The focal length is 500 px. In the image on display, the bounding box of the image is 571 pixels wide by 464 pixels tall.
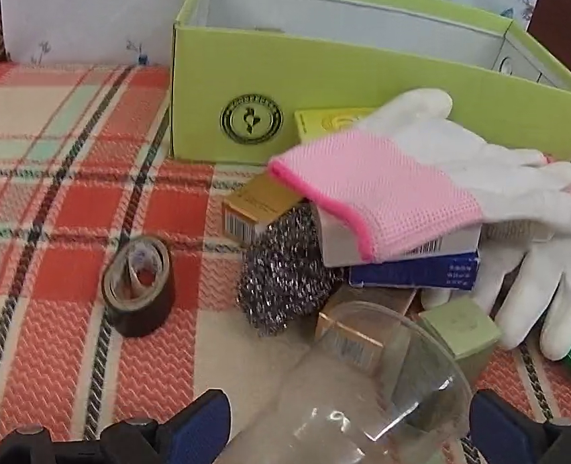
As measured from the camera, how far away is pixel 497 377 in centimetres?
21.4

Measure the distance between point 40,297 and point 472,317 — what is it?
186 mm

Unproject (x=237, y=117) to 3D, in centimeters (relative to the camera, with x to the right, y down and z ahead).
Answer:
(-2.8, -6.6, 28.1)

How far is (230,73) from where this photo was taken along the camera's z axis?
261 millimetres

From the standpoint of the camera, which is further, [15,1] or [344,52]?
[15,1]

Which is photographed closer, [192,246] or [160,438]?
[160,438]

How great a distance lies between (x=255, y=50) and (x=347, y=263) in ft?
0.426

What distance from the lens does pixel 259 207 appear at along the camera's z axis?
0.242m

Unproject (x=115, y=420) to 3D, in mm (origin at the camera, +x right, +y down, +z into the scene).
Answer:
(-68, 71, 177)

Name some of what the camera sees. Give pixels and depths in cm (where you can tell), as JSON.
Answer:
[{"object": "clear glass cup", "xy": [356, 413]}, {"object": "steel scourer", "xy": [282, 272], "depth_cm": 19.8}, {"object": "open lime-green box", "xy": [376, 90], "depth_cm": 27.2}, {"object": "pink-cuffed white glove", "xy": [423, 171], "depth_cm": 19.7}, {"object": "tape roll", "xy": [138, 285], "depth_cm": 20.9}]

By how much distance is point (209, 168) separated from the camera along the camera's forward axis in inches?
11.67

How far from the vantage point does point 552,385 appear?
0.214m

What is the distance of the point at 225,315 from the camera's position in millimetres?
223

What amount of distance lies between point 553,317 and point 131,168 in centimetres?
24.5

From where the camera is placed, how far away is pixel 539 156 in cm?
24.9

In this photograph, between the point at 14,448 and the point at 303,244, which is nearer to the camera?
the point at 14,448

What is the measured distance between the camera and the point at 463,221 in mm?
179

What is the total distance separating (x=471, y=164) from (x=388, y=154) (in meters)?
0.037
